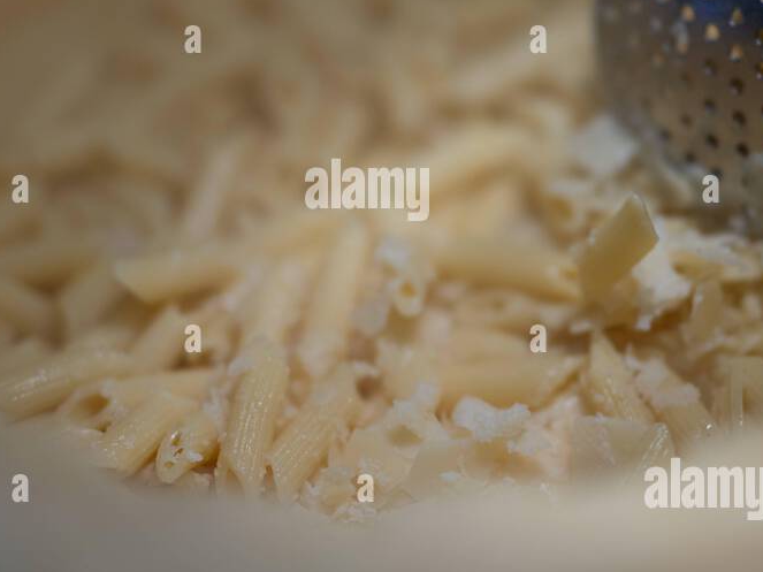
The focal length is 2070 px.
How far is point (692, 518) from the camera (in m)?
0.47
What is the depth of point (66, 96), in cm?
73.0
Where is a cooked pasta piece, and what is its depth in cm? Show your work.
Position in the image: (253, 414)
Edges: (243, 490), (271, 341)
Span in pixels = sqrt((271 - 243)**2 + (490 - 341)**2) = 152 px
Real span ~ 4.2 cm
Depth = focal length * real span / span in pixels = 2070 * 4.2 / 152 = 57.2 cm
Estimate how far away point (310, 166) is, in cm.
71.7
